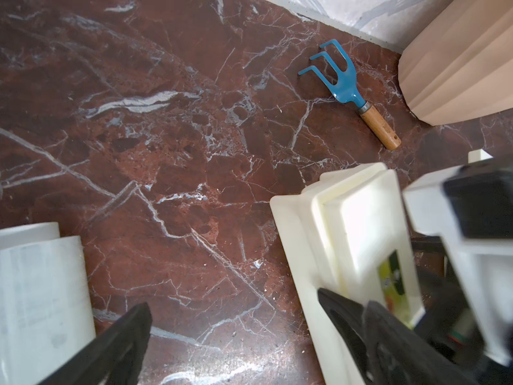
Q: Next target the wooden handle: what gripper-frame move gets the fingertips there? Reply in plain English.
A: The move is 182 millimetres to the right, 32 millimetres up and 290 millimetres forward.
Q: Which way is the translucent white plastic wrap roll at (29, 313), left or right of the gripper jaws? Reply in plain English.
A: Confirmed: left.
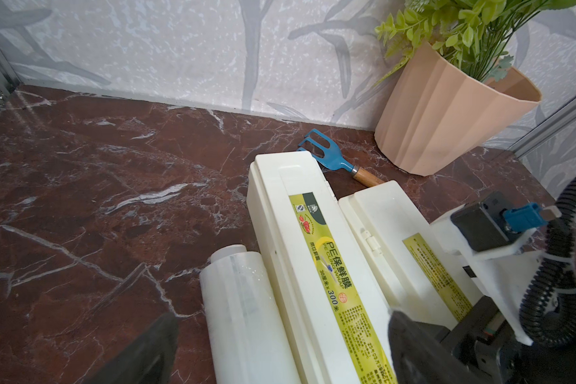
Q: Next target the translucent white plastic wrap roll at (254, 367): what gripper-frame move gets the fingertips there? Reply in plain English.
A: The move is 21 millimetres to the left, 100 millimetres down and 37 millimetres forward.
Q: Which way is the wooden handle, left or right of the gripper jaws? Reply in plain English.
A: Confirmed: right.
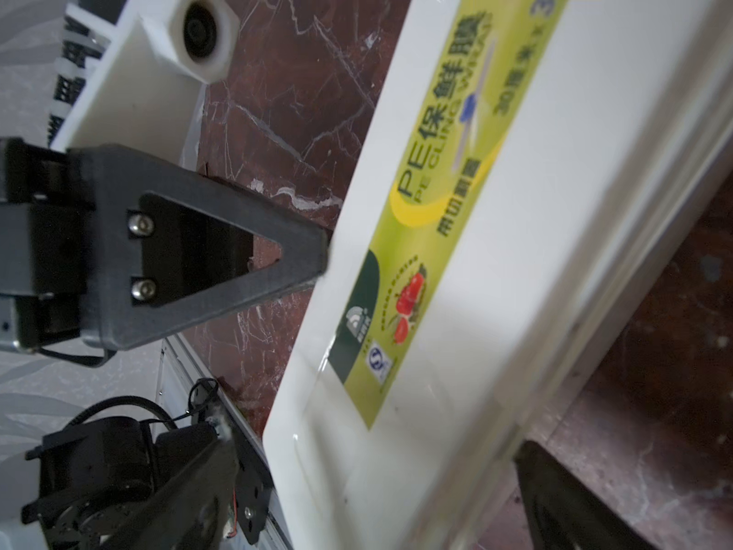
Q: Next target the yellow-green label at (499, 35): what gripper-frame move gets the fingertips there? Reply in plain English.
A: The move is 27 millimetres to the right, 102 millimetres up and 19 millimetres forward.
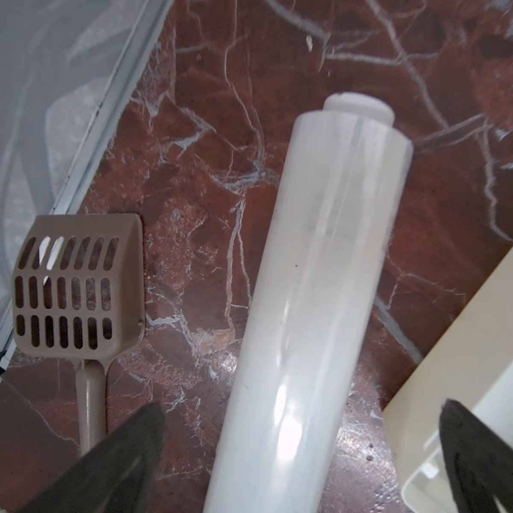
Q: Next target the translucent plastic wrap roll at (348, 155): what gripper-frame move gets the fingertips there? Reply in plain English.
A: The move is 23 millimetres to the right, 66 millimetres up and 78 millimetres forward.
